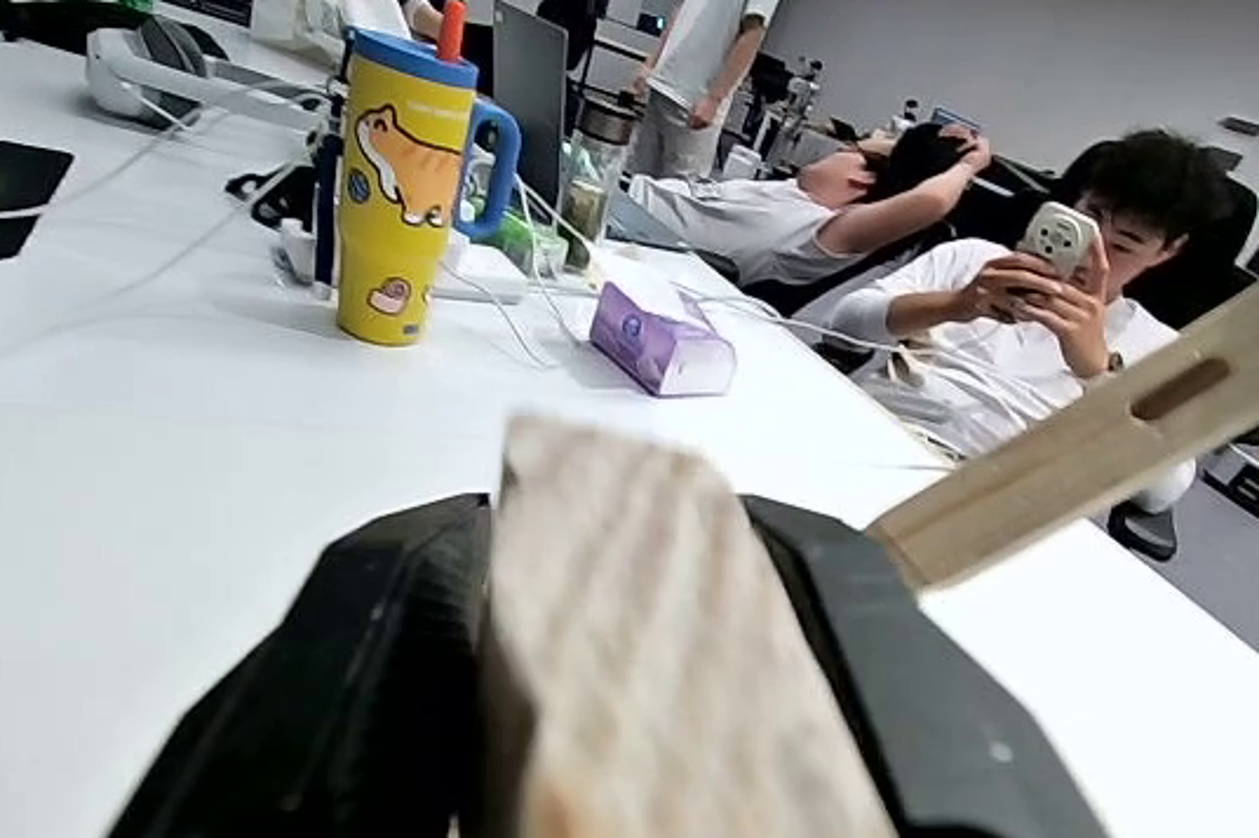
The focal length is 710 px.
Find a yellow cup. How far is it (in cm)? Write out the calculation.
Position in the image: (414, 111)
Edges: (415, 341), (437, 58)
Span in the image = sqrt((437 - 415)^2 + (341 - 58)^2) = 284 px
Actual span ≈ 20.7 cm
Distance = focal length * actual span / span in the image = 710 * 20.7 / 284 = 51.8 cm
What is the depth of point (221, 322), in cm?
52.4
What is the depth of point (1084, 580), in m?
0.59
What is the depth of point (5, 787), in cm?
23.1
